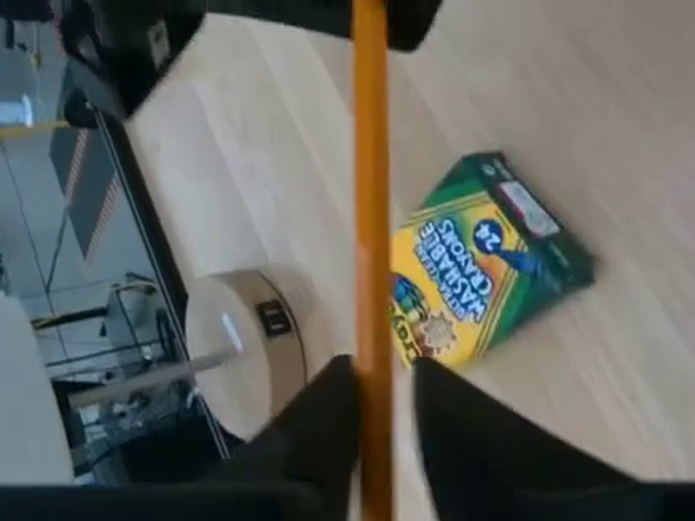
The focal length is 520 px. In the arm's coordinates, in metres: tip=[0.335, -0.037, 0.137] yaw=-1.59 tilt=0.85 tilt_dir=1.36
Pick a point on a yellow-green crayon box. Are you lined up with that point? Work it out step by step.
Yellow-green crayon box: pixel (488, 260)
Spot straight below the gripper: (641, 287)
Offset right in the image ≈ -0.054 m
Offset up in the image ≈ 0.008 m
Image right, in the arm's axes = (cos(yaw), sin(yaw)) = (cos(-1.59), sin(-1.59)) = (-0.019, -1.000)
Image up, in the arm's axes = (-sin(yaw), cos(yaw)) = (1.000, -0.019)
Move = offset right * image right + offset up * image up = -0.054 * (-0.019, -1.000) + 0.008 * (1.000, -0.019) = (0.009, 0.054) m
Target = tip + move = (0.335, -0.037) + (0.009, 0.054) = (0.344, 0.017) m
Length of the move = sqrt(0.009^2 + 0.054^2) = 0.055 m
Lined up (within 0.02 m)? 0.055 >= 0.02, so no
